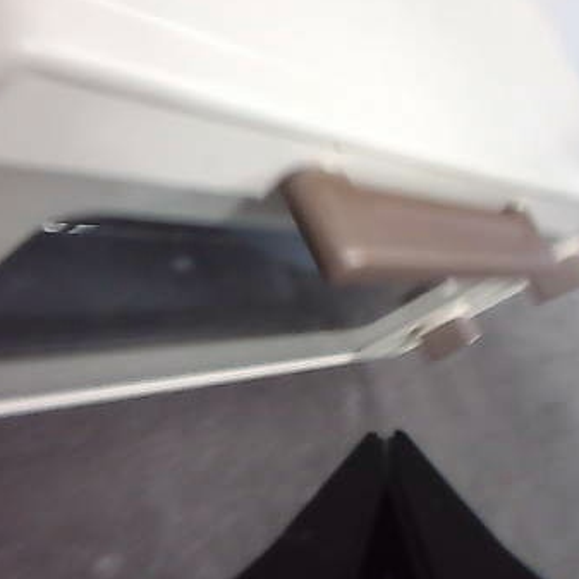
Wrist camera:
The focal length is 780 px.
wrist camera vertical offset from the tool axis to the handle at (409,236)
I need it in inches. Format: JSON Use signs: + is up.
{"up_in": 0.3}

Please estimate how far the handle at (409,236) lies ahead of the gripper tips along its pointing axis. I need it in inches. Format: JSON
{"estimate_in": 3.5}

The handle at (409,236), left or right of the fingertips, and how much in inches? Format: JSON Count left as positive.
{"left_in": -0.2}

